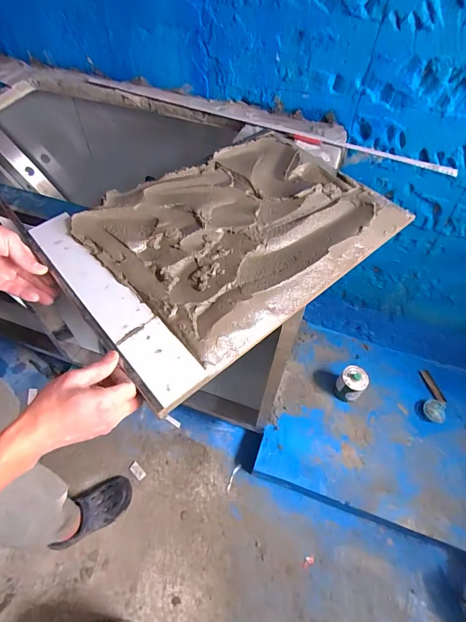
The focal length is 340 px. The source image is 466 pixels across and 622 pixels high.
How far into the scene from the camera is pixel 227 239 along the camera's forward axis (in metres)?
0.585

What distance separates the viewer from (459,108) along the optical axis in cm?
75.0

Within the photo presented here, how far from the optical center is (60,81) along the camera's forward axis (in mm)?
994

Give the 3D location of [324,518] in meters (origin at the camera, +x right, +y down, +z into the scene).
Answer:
(0.312, 0.709, 1.178)

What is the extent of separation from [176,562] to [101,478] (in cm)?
37.2

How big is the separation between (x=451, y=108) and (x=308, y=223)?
0.481 meters

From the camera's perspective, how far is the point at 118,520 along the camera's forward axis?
1.145m

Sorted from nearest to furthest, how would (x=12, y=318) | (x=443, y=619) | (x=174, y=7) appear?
(x=174, y=7) < (x=443, y=619) < (x=12, y=318)

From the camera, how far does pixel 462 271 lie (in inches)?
41.30

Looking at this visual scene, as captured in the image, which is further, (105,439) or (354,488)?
(105,439)

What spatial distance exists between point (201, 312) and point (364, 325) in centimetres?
108.3

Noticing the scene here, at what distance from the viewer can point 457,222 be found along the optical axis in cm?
92.9

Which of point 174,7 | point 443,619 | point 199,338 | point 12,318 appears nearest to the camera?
point 199,338

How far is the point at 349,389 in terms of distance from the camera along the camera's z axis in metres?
1.235

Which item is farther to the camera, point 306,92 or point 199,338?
point 306,92

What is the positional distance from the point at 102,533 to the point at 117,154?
1.378 meters

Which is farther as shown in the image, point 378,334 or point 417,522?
point 378,334

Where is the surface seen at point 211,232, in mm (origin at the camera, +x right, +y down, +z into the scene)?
(-37, -132, 580)

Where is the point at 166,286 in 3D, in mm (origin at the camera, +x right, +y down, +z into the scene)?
(-98, -37, 506)

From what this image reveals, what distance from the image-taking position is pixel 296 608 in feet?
3.405

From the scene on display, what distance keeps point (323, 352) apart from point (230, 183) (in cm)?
96.9

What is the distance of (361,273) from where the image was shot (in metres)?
1.188

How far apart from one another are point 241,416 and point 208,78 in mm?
1001
